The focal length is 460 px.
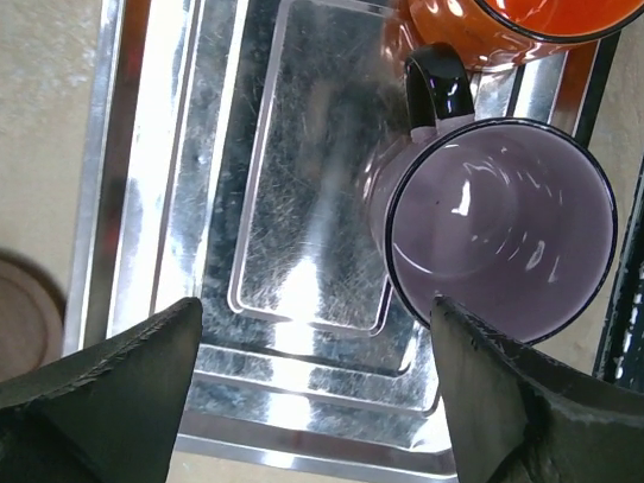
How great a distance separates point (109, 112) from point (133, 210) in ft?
0.17

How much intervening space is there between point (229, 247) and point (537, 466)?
21.2 cm

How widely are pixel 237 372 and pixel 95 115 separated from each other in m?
0.16

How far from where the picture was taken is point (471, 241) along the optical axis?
253 mm

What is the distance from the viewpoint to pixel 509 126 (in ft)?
0.54

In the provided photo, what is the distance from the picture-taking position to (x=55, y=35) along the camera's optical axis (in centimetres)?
24.2

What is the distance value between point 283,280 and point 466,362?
16.8cm

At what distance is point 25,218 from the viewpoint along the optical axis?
0.857ft

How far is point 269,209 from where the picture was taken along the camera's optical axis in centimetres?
25.8

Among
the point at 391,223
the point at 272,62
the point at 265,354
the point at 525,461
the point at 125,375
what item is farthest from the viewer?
the point at 265,354

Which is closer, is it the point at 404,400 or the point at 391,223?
the point at 391,223

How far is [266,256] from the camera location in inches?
10.35

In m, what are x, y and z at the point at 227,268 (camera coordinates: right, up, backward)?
(-0.053, -0.015, -0.265)

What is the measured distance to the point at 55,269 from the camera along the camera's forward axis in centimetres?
26.6

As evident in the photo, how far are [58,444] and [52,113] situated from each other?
227 mm

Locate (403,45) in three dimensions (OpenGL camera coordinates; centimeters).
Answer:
(4.3, 10.4, -24.0)

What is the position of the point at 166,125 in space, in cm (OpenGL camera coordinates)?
(-8.3, 6.3, -24.9)

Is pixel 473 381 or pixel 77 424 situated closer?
pixel 77 424

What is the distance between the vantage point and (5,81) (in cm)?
24.7

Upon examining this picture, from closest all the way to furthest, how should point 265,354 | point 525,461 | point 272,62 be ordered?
point 525,461 < point 272,62 < point 265,354

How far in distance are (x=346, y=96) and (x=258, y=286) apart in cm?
11.6

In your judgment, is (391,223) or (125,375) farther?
(391,223)

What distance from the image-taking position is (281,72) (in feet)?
0.80
